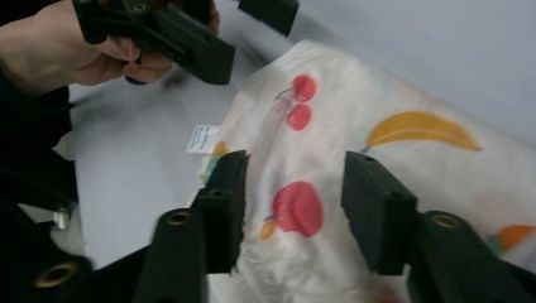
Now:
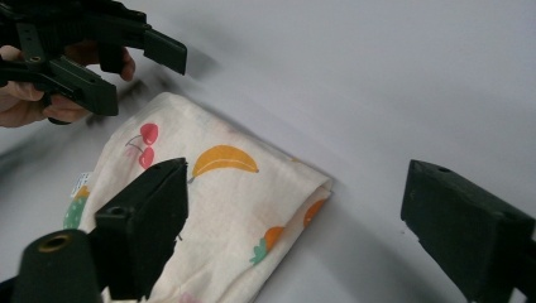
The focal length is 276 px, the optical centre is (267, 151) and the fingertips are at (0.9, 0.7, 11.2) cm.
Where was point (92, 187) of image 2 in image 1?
[231, 144]
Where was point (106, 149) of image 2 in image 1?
[238, 101]
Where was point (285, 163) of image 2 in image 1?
[525, 145]
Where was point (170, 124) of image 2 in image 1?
[329, 78]
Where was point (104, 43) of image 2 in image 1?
out of view
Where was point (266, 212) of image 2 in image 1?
[499, 204]
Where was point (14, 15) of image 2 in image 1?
out of view
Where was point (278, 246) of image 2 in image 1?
[519, 249]
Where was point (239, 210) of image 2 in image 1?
[448, 195]
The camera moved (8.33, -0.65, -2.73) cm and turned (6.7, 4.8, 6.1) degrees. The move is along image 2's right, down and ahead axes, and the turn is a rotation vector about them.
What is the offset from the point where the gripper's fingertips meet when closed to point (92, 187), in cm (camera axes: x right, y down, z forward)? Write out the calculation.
In image 1: (231, 144)
Lens distortion: small
With the camera's turn undone = (231, 144) rotated by (-6.7, -4.8, -6.1) degrees = (208, 182)
Shift in x = 208 - 92 = 116 px
Pixels from centre = 208 - 267 = -59 px
Depth = (focal length * move right - pixels from centre * move ahead) / shift = (276 * 8.33 - (-59) * (-2.73)) / 116 = (2299.08 - 161.07) / 116 = 2138.01 / 116 = 18.4 cm
Right of the camera = (x - centre x) * depth / focal length = (92 - 267) * 18.4 / 276 = -11.7 cm
Down from the camera = (y - centre y) * depth / focal length = (187 - 151) * 18.4 / 276 = 2.4 cm
Offset = (right, down, depth) - fingertips = (-11.7, 2.4, 18.4) - (0.9, 0.7, 11.2) = (-12.6, 1.7, 7.2) cm
If I closed now, would that point be between the fingertips? no
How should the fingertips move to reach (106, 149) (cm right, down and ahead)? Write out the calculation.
In image 1: (238, 101)
Lens distortion: small
With the camera's turn undone = (238, 101) rotated by (-6.7, -4.8, -6.1) degrees = (211, 138)
Shift in x = 211 - 106 = 105 px
Pixels from centre = 211 - 267 = -56 px
Depth = (focal length * move right - pixels from centre * move ahead) / shift = (276 * 8.33 - (-56) * (-2.73)) / 105 = (2299.08 - 152.88) / 105 = 2146.2 / 105 = 20.4 cm
Right of the camera = (x - centre x) * depth / focal length = (106 - 267) * 20.4 / 276 = -11.9 cm
Down from the camera = (y - centre y) * depth / focal length = (149 - 151) * 20.4 / 276 = -0.1 cm
Offset = (right, down, depth) - fingertips = (-11.9, -0.1, 20.4) - (0.9, 0.7, 11.2) = (-12.8, -0.8, 9.2) cm
If I closed now, would that point be between the fingertips? no
